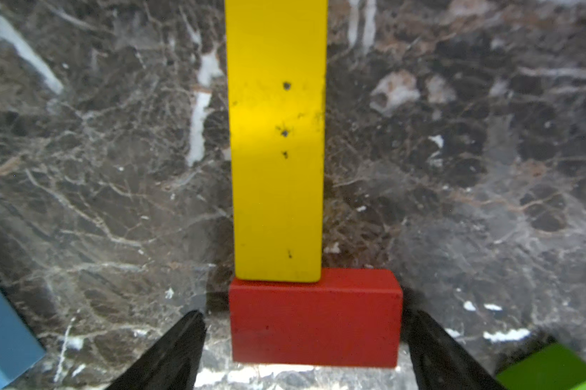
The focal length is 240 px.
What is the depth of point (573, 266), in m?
0.091
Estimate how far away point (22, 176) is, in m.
0.096
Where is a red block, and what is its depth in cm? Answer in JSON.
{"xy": [330, 322], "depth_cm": 8.3}
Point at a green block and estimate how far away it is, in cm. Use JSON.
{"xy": [553, 369], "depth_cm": 8.9}
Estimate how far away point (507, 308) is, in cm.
9.5
